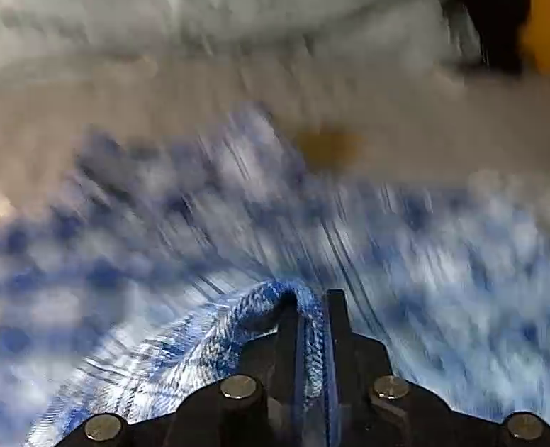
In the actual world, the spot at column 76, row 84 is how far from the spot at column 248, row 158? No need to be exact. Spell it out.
two hundred ninety-six millimetres
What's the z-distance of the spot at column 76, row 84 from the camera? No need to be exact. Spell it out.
four hundred ninety-eight millimetres
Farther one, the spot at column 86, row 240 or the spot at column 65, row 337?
the spot at column 86, row 240
